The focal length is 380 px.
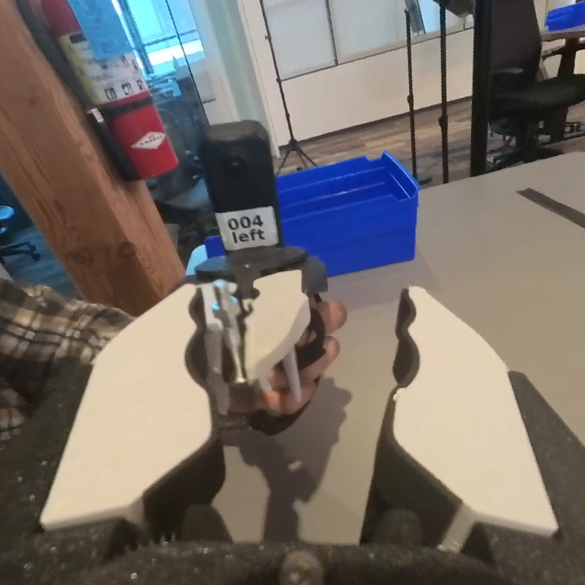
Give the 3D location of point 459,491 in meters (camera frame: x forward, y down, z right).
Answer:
(0.061, 0.034, 0.028)

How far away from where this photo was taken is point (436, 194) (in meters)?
0.699

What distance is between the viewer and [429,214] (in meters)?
0.636

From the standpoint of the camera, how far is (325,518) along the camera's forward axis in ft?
0.852

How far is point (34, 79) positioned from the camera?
0.633 m

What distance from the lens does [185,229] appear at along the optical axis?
8.636 ft

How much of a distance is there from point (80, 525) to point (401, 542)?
0.161ft

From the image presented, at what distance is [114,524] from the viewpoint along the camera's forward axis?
0.189 ft

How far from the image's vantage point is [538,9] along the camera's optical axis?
4129 millimetres

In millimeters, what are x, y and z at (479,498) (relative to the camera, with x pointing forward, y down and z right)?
(60, 35, 31)

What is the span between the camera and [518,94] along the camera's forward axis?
85.29 inches

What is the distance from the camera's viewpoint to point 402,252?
1.701 ft

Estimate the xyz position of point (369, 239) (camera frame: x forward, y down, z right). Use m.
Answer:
(0.504, -0.066, 0.105)
